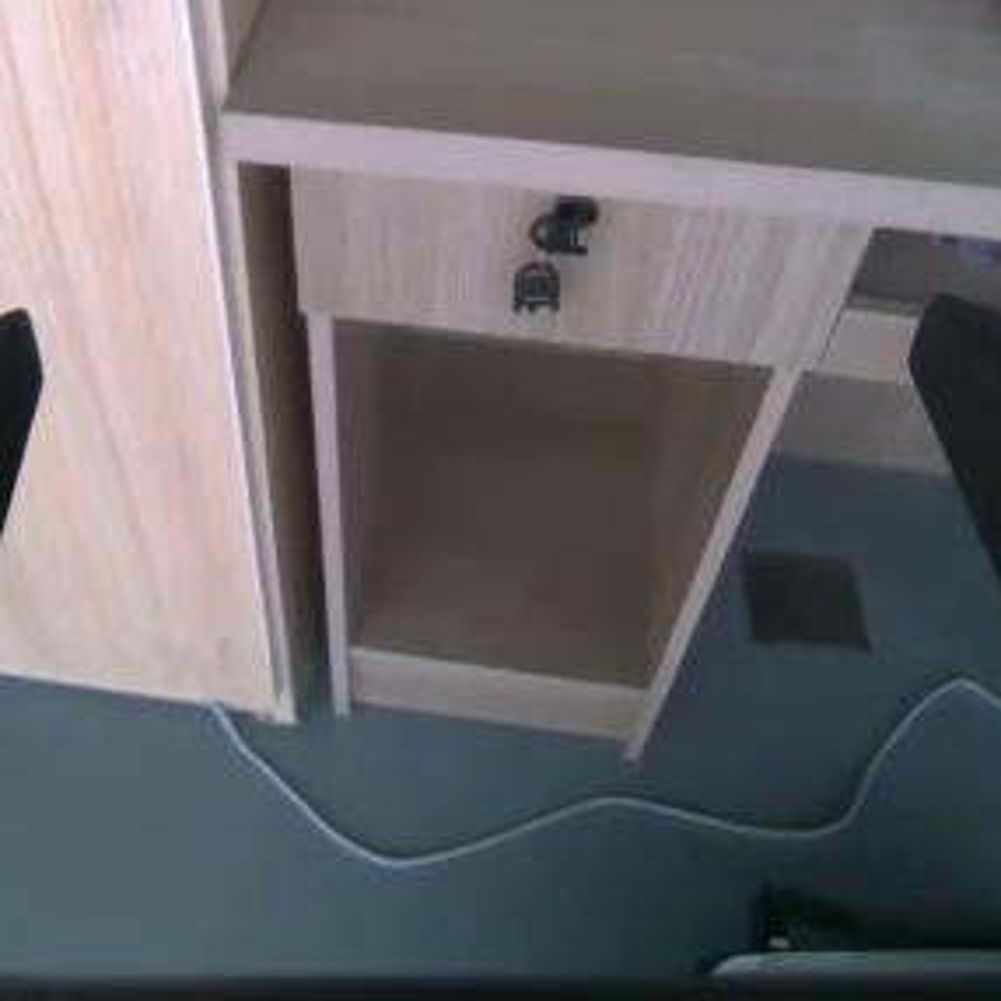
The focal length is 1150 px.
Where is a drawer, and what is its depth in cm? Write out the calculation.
Pixel: (701, 281)
Edges: (299, 244), (846, 297)
Span in the image = √((846 - 299)² + (297 - 244)²) = 550 px
True span ≈ 29.1 cm
Depth = focal length × true span / span in the image = 1150 × 29.1 / 550 = 60.8 cm
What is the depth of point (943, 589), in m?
1.191
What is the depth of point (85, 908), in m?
1.032
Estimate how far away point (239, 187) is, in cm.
59.8
